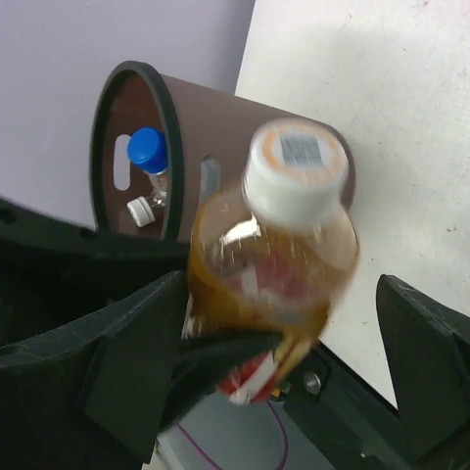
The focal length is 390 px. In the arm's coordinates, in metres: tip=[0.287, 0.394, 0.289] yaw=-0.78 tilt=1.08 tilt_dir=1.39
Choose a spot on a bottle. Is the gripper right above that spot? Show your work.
Bottle: at (275, 249)
Spot straight below the gripper: (281, 281)
Gap right in the picture ~ 0.004 m
Gap up in the picture ~ 0.014 m
Picture right, in the arm's axes = (cos(yaw), sin(yaw)) = (cos(-0.78), sin(-0.78)) = (0.711, -0.703)
Picture up, in the arm's axes = (-sin(yaw), cos(yaw)) = (0.703, 0.711)
Move = gap right * picture right + gap up * picture up = 0.004 * (0.711, -0.703) + 0.014 * (0.703, 0.711) = (0.013, 0.007) m
Target = tip + move = (0.287, 0.394) + (0.013, 0.007) = (0.300, 0.401) m
Distance to move = sqrt(0.013**2 + 0.007**2) = 0.015 m
Lined up (within 0.02 m)? 0.015 < 0.02, so yes
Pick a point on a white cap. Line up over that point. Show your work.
White cap: at (140, 211)
Spot straight below the gripper: (281, 281)
Gap right in the picture ~ -0.311 m
Gap up in the picture ~ 0.030 m
Picture right, in the arm's axes = (cos(yaw), sin(yaw)) = (cos(-0.78), sin(-0.78)) = (0.711, -0.703)
Picture up, in the arm's axes = (-sin(yaw), cos(yaw)) = (0.703, 0.711)
Move = gap right * picture right + gap up * picture up = -0.311 * (0.711, -0.703) + 0.030 * (0.703, 0.711) = (-0.200, 0.240) m
Target = tip + move = (0.287, 0.394) + (-0.200, 0.240) = (0.087, 0.634) m
Distance to move = sqrt((-0.200)**2 + 0.240**2) = 0.312 m
Already lined up (within 0.02 m)? 0.312 >= 0.02, so no
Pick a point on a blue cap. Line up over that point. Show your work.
Blue cap: at (147, 152)
Spot straight below the gripper: (281, 281)
Gap right in the picture ~ -0.169 m
Gap up in the picture ~ 0.072 m
Picture right, in the arm's axes = (cos(yaw), sin(yaw)) = (cos(-0.78), sin(-0.78)) = (0.711, -0.703)
Picture up, in the arm's axes = (-sin(yaw), cos(yaw)) = (0.703, 0.711)
Move = gap right * picture right + gap up * picture up = -0.169 * (0.711, -0.703) + 0.072 * (0.703, 0.711) = (-0.070, 0.170) m
Target = tip + move = (0.287, 0.394) + (-0.070, 0.170) = (0.217, 0.564) m
Distance to move = sqrt((-0.070)**2 + 0.170**2) = 0.184 m
Already lined up (within 0.02 m)? 0.184 >= 0.02, so no
